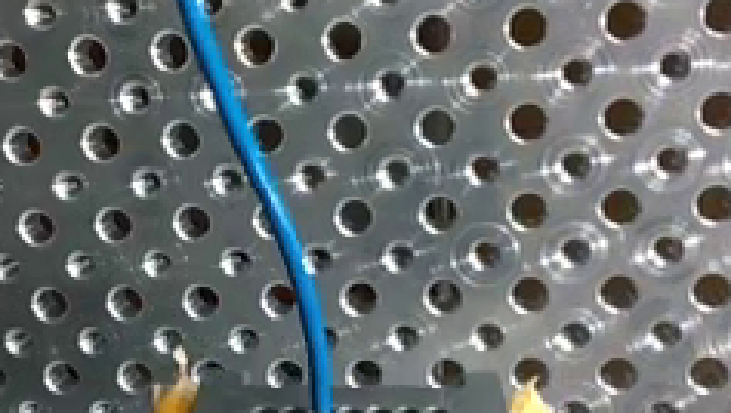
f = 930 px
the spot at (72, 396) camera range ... 239 millimeters
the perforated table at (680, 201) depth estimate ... 210 millimeters
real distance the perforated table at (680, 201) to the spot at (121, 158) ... 130 millimeters
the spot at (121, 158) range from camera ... 223 millimeters
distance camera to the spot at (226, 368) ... 232 millimeters
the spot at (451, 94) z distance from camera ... 211 millimeters
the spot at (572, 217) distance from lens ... 214 millimeters
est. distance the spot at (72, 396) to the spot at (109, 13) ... 98 millimeters
